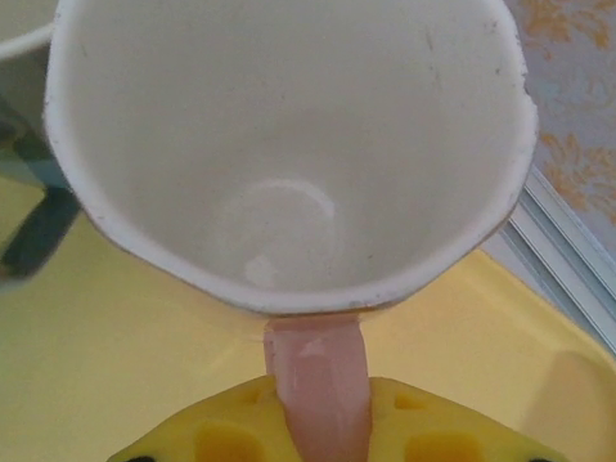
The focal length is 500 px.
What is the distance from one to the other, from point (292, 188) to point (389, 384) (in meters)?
0.088

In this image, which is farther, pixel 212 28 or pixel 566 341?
pixel 566 341

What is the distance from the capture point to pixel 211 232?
0.152 m

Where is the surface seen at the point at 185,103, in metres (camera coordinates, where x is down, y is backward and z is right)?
(-0.031, -0.124, -0.030)

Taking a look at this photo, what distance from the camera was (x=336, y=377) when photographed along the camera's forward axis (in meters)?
0.081

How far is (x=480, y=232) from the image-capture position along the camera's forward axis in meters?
0.078

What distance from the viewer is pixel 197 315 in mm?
181

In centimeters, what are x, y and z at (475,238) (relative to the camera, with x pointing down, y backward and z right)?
(0.1, -7.7, 2.6)

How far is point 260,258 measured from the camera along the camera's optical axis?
0.510 feet

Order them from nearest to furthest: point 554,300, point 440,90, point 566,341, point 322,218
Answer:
point 440,90
point 322,218
point 566,341
point 554,300

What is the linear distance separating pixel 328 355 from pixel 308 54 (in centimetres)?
7.8

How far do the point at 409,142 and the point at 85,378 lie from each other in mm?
131

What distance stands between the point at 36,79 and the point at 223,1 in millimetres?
41

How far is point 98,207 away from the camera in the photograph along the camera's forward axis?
7.4 cm

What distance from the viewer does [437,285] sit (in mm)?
192

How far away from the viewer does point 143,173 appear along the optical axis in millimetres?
115

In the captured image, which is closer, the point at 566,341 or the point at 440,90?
the point at 440,90

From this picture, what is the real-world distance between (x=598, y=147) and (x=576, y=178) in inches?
1.02

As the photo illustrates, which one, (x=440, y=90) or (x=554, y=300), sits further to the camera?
(x=554, y=300)

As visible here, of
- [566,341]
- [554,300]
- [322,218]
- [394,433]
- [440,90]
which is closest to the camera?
[394,433]

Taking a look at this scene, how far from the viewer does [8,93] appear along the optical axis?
0.101 meters

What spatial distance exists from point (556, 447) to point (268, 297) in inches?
6.30

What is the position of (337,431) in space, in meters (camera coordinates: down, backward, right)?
(0.028, -0.071, 0.004)
